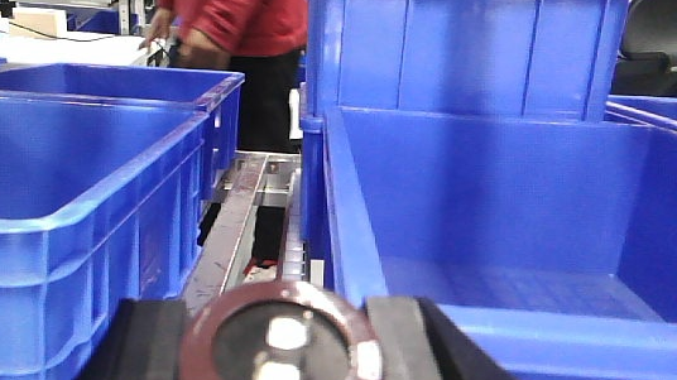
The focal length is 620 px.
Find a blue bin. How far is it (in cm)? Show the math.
Pixel: (462, 43)
Edge pixels: (308, 42), (616, 48)
Size in pixels = √((616 - 308)² + (48 - 42)²) = 308 px
True size ≈ 31.2 cm
Distance = focal length × true size / size in pixels = 620 × 31.2 / 308 = 62.8 cm
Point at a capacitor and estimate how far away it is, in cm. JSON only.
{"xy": [282, 359], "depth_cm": 8.9}
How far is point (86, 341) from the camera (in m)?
0.346
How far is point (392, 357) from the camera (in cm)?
9.4
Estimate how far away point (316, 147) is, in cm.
72.5
